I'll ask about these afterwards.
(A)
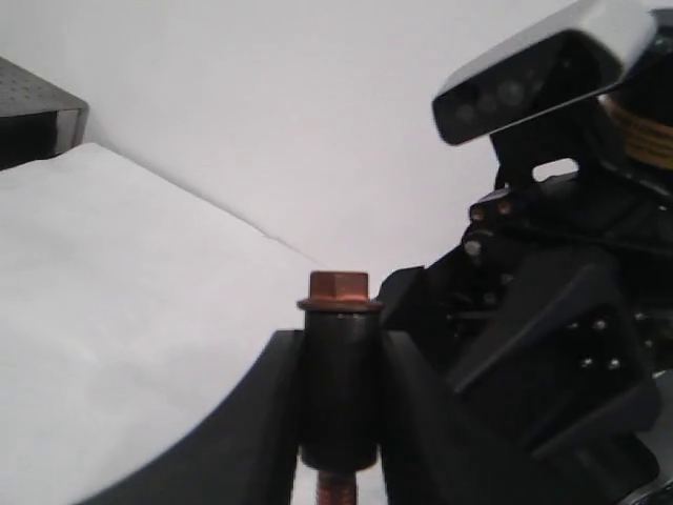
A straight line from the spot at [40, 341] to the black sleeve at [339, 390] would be 17 inches long.
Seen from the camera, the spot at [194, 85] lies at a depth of 29 inches.
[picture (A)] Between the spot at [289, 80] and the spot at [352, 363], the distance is 25 inches.
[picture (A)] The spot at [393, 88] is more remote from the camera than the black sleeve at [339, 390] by 22 inches.
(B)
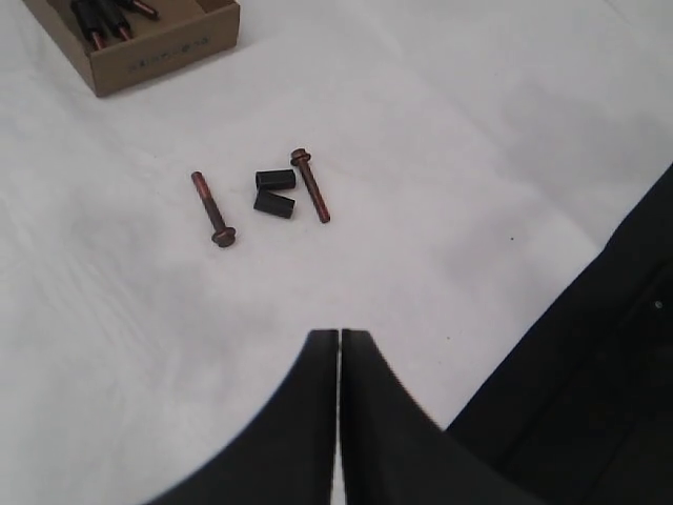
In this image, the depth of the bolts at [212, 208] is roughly 17 inches.
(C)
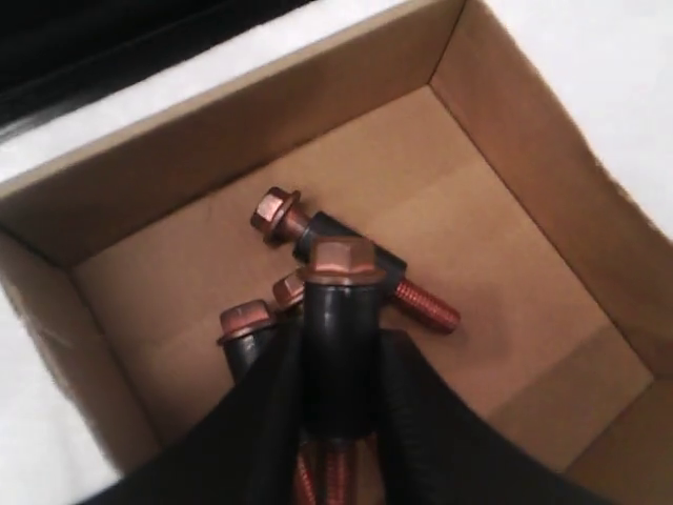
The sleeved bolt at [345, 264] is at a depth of 4 inches.
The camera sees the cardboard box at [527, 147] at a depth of 6 inches.
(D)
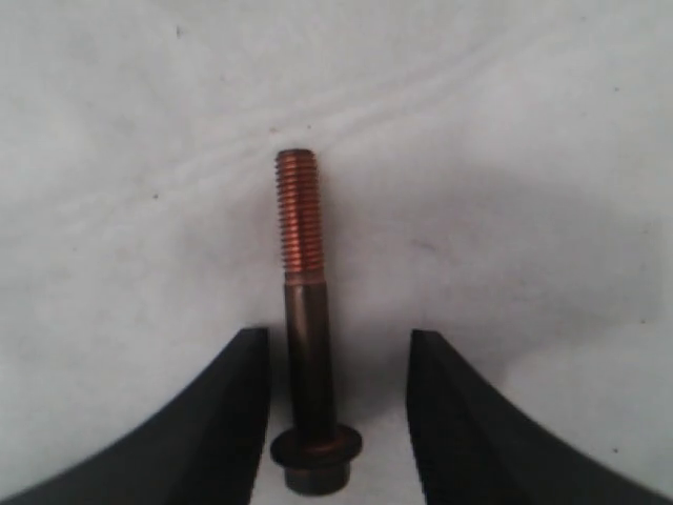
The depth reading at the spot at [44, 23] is 4 inches.
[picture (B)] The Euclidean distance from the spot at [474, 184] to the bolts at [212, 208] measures 10 inches.
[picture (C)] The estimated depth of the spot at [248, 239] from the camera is 7 inches.
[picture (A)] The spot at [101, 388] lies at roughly 17 inches from the camera.
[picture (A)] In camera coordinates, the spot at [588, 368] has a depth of 7 inches.
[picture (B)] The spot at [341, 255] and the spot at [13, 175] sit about 11 inches from each other.
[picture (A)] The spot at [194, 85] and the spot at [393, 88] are 11 inches apart.
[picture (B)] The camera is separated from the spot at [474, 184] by 21 inches.
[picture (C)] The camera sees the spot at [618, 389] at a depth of 7 inches.
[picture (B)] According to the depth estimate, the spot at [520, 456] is 16 inches from the camera.
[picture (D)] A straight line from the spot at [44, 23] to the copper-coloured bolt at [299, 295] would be 3 inches long.
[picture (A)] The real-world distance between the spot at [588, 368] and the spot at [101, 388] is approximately 16 inches.
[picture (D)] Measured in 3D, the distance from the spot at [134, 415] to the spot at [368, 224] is 3 inches.
